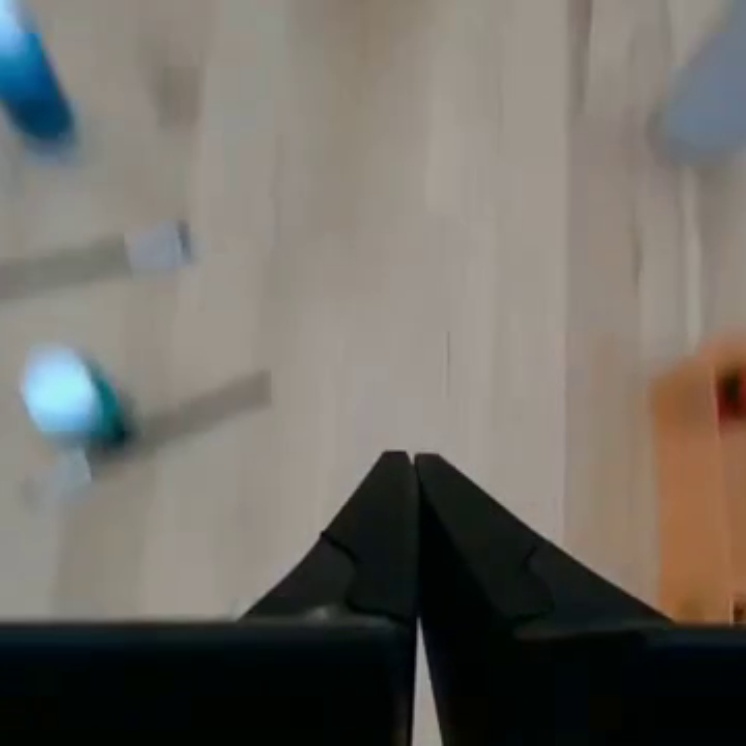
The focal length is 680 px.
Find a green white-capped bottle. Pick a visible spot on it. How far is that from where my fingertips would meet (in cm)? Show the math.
Where the fingertips would meet: pixel (418, 483), depth: about 10.9 cm
Green white-capped bottle: pixel (65, 398), depth: about 27.0 cm
Forward = object depth - fingertip depth = 27.0 - 10.9 = 16.1 cm
Right of the fingertips: about -12.6 cm
Down from the fingertips: about -0.6 cm
Distance = sqrt(forward^2 + right^2 + down^2) = sqrt(16.1^2 + (-12.6)^2 + (-0.6)^2) = 20.5 cm
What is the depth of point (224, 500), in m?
0.369
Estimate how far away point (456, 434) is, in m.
0.396
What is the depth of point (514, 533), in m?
0.076
